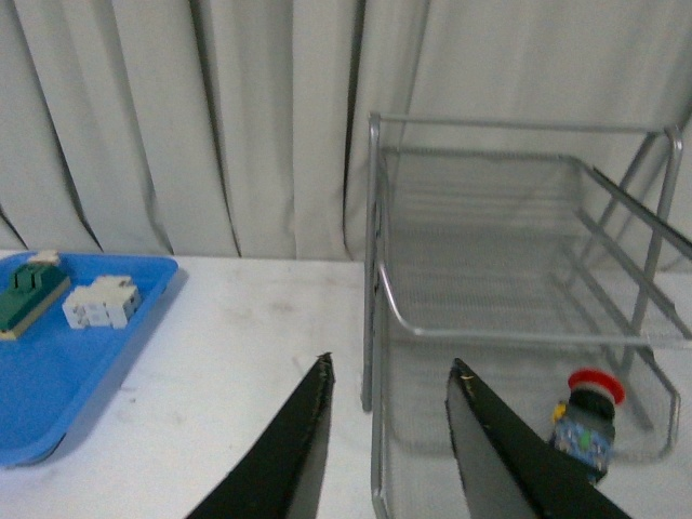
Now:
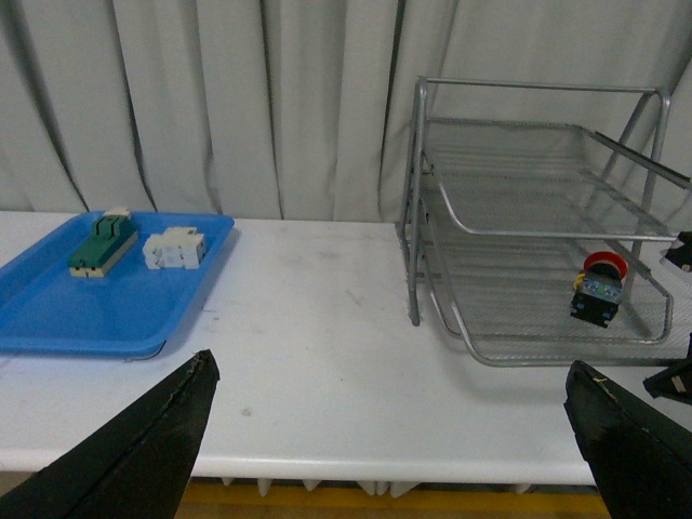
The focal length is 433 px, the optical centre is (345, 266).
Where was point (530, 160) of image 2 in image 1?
[518, 197]
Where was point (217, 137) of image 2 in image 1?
[156, 172]
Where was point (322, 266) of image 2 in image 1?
[272, 323]
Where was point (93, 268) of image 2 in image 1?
[3, 330]
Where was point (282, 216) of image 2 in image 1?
[239, 254]
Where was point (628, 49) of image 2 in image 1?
[634, 69]
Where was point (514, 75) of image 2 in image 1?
[496, 100]
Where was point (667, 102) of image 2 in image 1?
[679, 144]
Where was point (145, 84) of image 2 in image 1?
[68, 113]
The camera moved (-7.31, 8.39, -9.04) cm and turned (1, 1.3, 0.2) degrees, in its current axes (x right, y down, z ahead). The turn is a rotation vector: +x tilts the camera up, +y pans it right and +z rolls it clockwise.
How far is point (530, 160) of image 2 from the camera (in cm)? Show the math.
Match in image 1: (518, 197)
Lens distortion: small
Without the rotation = (518, 197) rotated by (-1, -1.3, -0.2) degrees = (506, 205)
Disparity in y = 205 - 160 = 45 px
Pixels from centre = 205 - 266 = -61 px
Depth = (focal length × move down - pixels from centre × move ahead) / disparity = (433 × 8.39 - (-61) × (-9.04)) / 45 = (3632.87 - 551.44) / 45 = 3081.43 / 45 = 68.5 cm
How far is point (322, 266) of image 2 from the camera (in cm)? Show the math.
Match in image 1: (272, 323)
Lens distortion: small
Without the rotation = (272, 323) rotated by (-1, -1.3, -0.2) degrees = (262, 331)
Disparity in y = 331 - 266 = 65 px
Pixels from centre = 331 - 266 = 65 px
Depth = (focal length × move down - pixels from centre × move ahead) / disparity = (433 × 8.39 - 65 × (-9.04)) / 65 = (3632.87 - (-587.6)) / 65 = 4220.47 / 65 = 64.9 cm
